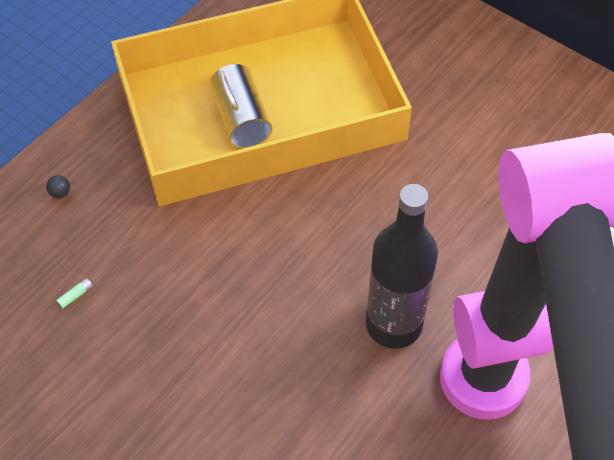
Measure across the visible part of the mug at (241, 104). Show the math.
Actual size ≈ 6.1 cm
Opposite edges: (220, 113), (260, 98)
Apparent size = √((260 − 220)² + (113 − 98)²) = 43 px
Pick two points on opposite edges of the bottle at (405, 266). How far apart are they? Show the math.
Actual size ≈ 7.4 cm
Opposite edges: (371, 262), (434, 270)
Apparent size = √((434 − 371)² + (270 − 262)²) = 64 px
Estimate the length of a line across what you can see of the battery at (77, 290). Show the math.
Actual size ≈ 5.1 cm
Opposite edges: (58, 305), (90, 281)
Apparent size = √((90 − 58)² + (305 − 281)²) = 40 px
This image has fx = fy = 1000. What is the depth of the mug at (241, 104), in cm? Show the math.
Distance = focal length × actual size / apparent size = 1000 × 6.1 / 43 = 141.9 cm
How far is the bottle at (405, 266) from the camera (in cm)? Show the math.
Distance = focal length × actual size / apparent size = 1000 × 7.4 / 64 = 115.6 cm
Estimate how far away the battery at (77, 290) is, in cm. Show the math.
Distance = focal length × actual size / apparent size = 1000 × 5.1 / 40 = 127.5 cm
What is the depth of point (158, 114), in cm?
151.3
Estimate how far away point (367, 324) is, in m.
1.306
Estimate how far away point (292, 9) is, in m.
1.553
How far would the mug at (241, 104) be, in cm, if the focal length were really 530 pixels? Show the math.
Distance = focal length × actual size / apparent size = 530 × 6.1 / 43 = 75.2 cm
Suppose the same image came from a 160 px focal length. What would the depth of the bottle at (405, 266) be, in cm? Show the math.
Distance = focal length × actual size / apparent size = 160 × 7.4 / 64 = 18.5 cm
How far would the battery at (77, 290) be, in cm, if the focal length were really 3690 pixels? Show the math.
Distance = focal length × actual size / apparent size = 3690 × 5.1 / 40 = 470.5 cm
